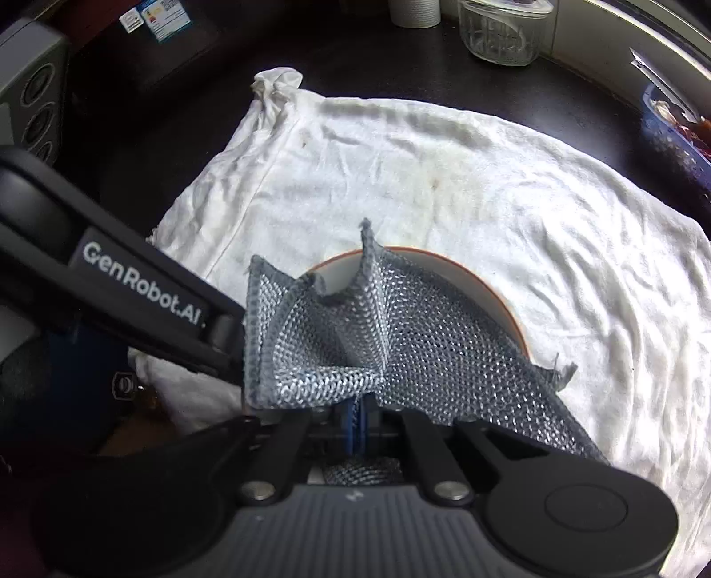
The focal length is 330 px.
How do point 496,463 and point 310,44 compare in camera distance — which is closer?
point 496,463

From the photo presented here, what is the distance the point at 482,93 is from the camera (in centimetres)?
24.2

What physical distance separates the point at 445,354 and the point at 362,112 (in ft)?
0.761

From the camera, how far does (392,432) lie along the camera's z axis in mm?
94

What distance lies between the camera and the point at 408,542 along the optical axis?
4.1 cm

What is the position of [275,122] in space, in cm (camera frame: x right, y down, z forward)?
(-7.3, -17.3, 25.8)

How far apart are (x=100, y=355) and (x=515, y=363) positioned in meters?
0.977

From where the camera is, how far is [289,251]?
218 millimetres

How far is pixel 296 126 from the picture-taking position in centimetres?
25.4

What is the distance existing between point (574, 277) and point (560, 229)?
3.4cm

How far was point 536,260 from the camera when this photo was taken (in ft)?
0.600

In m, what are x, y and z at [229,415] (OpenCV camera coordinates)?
(-0.079, 0.064, 0.190)

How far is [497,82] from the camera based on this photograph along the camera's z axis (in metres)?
0.244

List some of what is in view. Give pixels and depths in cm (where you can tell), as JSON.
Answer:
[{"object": "white towel", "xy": [489, 187], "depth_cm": 20.5}, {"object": "mesh cloth", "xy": [355, 338]}]

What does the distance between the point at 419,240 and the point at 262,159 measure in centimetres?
14.3

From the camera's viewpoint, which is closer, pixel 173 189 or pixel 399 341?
pixel 399 341

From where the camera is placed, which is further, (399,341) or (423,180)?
(423,180)

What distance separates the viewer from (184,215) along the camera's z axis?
0.243 meters
